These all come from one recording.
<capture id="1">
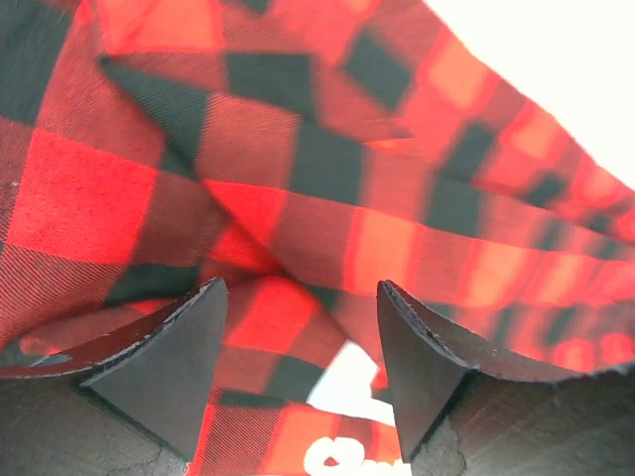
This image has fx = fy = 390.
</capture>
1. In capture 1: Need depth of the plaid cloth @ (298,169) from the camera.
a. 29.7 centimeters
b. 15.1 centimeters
b. 15.1 centimeters
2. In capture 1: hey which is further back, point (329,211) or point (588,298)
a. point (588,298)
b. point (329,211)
a. point (588,298)
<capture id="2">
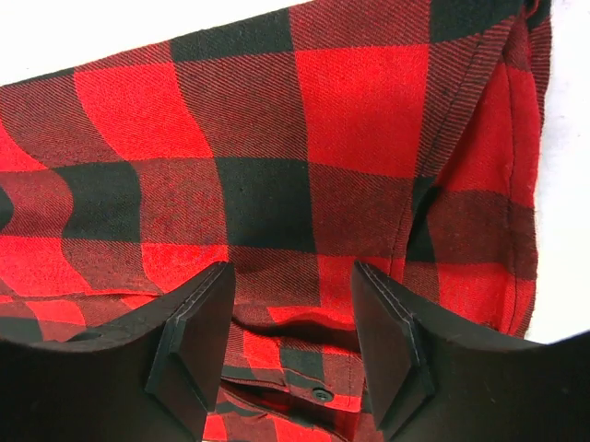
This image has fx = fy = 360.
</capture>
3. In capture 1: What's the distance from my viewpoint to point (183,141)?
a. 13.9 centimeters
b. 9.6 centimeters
a. 13.9 centimeters
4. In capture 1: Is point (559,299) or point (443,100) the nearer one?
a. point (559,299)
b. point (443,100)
b. point (443,100)
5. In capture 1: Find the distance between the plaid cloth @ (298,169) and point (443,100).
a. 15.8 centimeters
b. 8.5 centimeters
b. 8.5 centimeters
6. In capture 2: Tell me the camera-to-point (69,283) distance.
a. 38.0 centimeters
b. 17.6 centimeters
b. 17.6 centimeters
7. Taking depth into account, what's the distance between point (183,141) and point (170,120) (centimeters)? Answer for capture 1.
0.8 centimeters
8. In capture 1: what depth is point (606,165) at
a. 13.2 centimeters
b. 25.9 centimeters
b. 25.9 centimeters
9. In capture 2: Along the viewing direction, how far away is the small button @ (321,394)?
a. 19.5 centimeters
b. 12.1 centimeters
a. 19.5 centimeters
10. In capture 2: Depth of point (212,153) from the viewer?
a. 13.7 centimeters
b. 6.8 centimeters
a. 13.7 centimeters
